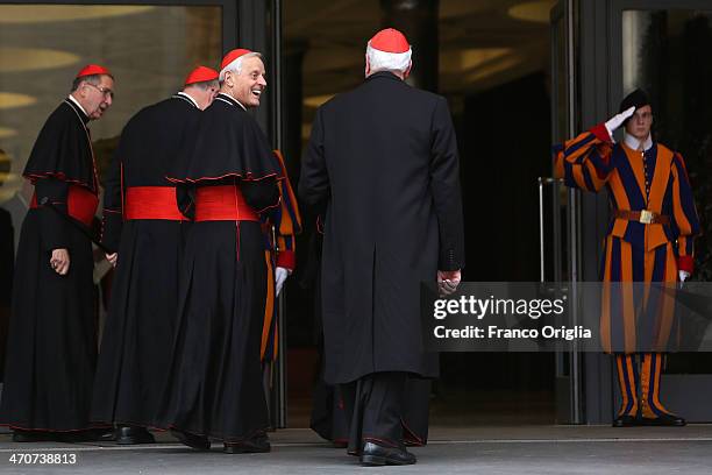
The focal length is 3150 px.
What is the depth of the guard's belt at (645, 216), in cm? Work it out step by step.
Edges: (614, 217), (667, 217)
True size ≈ 25.2 cm
Size in the image = 667 - 614 = 53 px
Distance from the camera = focal length · true size / size in the image = 3150 · 25.2 / 53 = 1497.7 cm
